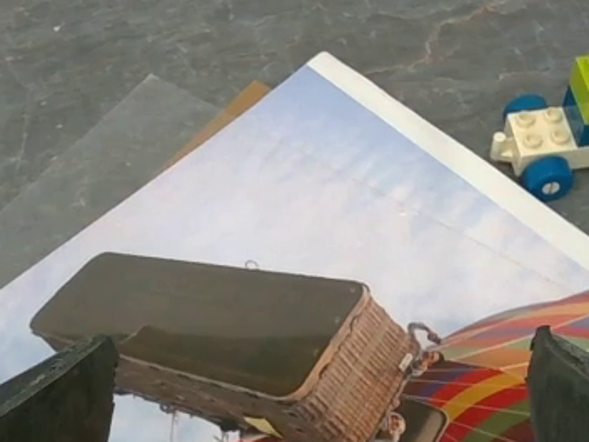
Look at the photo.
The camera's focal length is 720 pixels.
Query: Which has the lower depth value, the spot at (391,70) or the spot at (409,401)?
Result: the spot at (409,401)
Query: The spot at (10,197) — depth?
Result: ~45.8 cm
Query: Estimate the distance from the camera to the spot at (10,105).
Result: ~50.4 cm
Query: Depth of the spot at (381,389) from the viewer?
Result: ~35.4 cm
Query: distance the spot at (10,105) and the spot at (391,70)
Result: ~25.8 cm
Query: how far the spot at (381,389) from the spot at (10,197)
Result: ~26.2 cm
